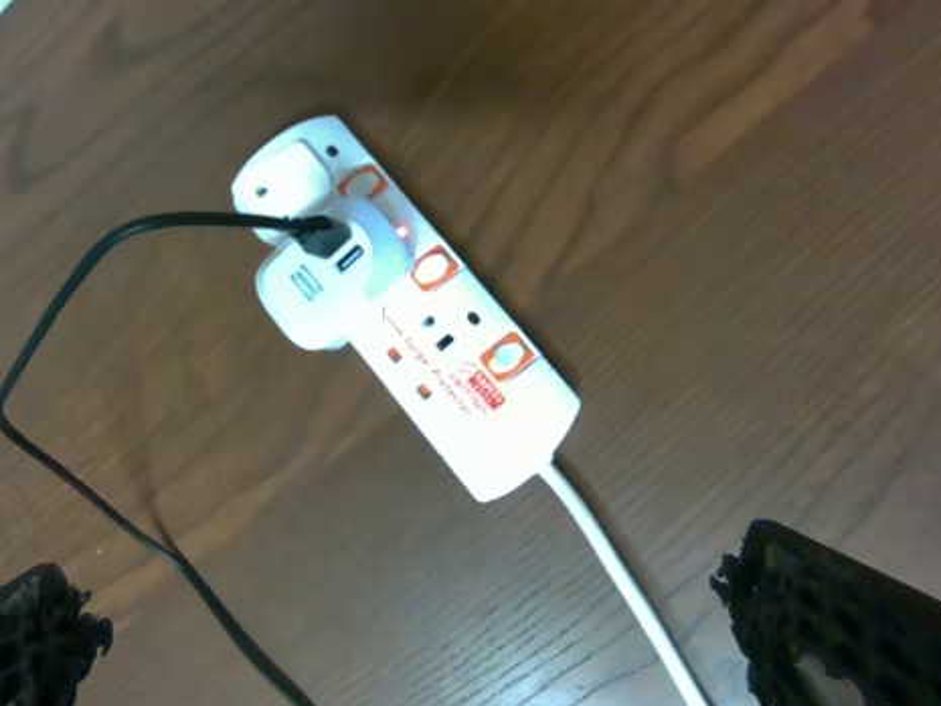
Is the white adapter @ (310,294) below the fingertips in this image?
No.
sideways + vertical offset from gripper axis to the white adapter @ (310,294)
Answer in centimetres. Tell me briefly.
Move 3.3 centimetres to the left and 2.2 centimetres down.
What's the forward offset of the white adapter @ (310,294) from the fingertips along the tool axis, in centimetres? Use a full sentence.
Measured along the approach axis, the fingertips are short of the white adapter @ (310,294) by 20.3 centimetres.
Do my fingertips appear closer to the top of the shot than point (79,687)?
Yes.
